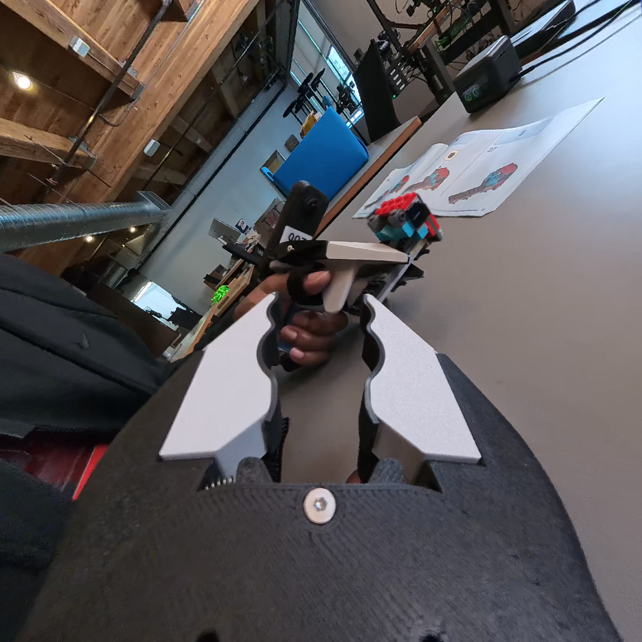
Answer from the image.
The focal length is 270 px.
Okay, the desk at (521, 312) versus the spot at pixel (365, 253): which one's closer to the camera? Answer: the desk at (521, 312)
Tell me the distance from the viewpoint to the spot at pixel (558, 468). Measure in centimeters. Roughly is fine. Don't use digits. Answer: eleven centimetres
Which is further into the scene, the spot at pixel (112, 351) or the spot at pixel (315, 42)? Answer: the spot at pixel (315, 42)
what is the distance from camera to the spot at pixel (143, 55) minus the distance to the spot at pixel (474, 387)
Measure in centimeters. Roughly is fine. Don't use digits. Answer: three hundred fifty centimetres
